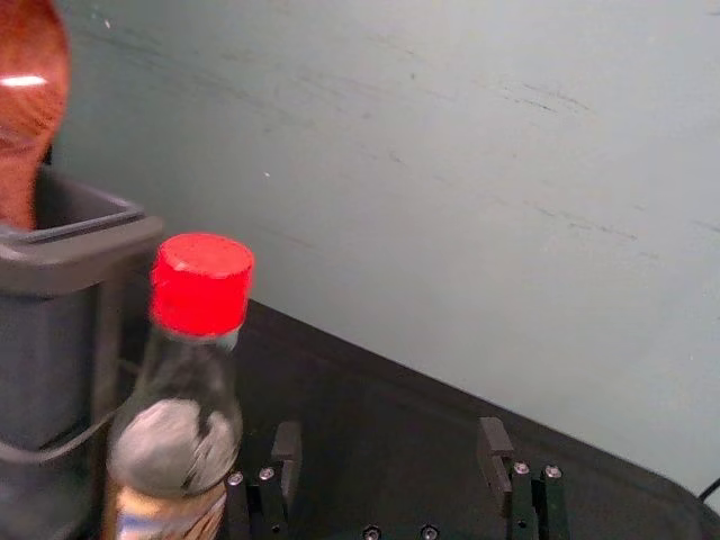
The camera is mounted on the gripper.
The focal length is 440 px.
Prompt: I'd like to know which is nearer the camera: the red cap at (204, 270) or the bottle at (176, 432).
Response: The red cap

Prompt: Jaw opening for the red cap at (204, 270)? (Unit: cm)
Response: 2.8 cm

